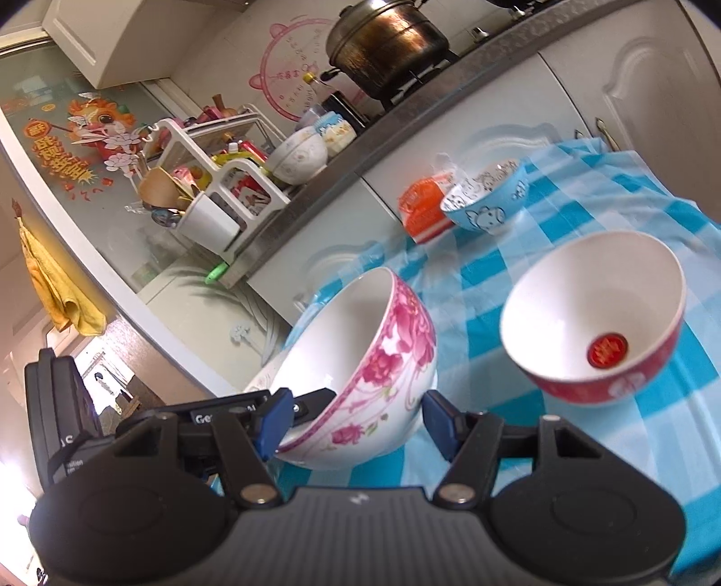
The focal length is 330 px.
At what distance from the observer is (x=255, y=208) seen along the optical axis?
2.064ft

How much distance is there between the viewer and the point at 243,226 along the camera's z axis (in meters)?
0.66

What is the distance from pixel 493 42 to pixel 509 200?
0.912ft

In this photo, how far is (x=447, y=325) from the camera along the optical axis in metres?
0.30

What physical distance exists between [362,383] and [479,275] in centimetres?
24.7

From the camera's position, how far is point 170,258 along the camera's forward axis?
71.2cm

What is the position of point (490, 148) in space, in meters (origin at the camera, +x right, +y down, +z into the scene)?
(0.210, -0.265, 0.459)

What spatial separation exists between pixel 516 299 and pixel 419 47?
600 mm

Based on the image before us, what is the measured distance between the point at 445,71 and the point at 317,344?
0.44 meters

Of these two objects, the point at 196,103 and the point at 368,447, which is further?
the point at 196,103

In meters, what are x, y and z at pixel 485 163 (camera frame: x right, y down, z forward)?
(0.206, -0.244, 0.475)

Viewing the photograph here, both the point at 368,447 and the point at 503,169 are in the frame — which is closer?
the point at 368,447

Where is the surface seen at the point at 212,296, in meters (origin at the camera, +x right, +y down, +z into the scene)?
(-0.348, -0.046, 0.755)

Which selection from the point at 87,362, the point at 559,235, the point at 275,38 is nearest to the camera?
the point at 559,235

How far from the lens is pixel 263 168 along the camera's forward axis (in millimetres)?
590

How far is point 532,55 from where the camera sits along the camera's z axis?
0.34 meters

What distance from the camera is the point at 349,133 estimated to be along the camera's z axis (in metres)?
0.64

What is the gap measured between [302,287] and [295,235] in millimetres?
122

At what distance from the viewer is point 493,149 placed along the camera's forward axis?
0.46 meters

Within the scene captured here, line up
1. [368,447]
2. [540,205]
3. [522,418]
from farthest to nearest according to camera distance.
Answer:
[540,205] > [522,418] > [368,447]

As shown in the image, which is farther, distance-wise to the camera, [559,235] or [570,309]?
[559,235]

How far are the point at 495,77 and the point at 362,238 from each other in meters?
0.38

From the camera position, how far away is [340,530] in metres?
0.05
